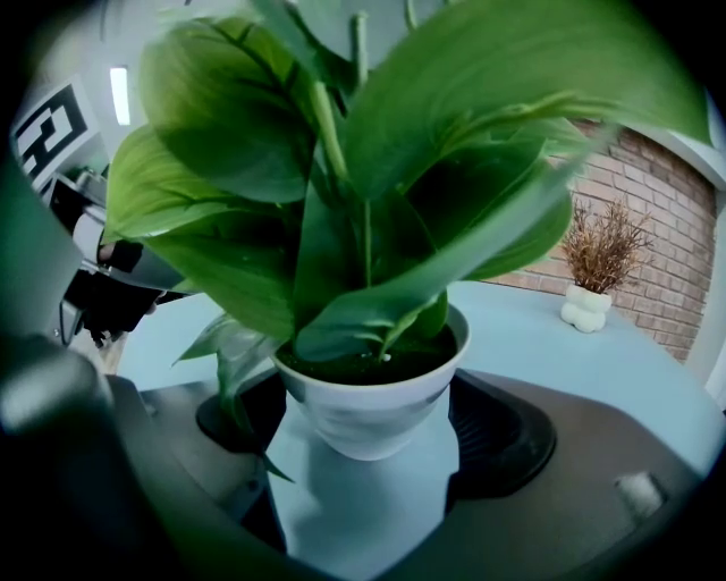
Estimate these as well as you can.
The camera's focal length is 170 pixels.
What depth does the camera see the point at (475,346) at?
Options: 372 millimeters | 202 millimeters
202 millimeters
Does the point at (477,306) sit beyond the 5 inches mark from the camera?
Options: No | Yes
Yes
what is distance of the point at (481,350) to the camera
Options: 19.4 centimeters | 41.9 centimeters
19.4 centimeters
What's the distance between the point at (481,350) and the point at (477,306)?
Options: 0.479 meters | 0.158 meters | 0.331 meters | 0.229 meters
0.158 meters
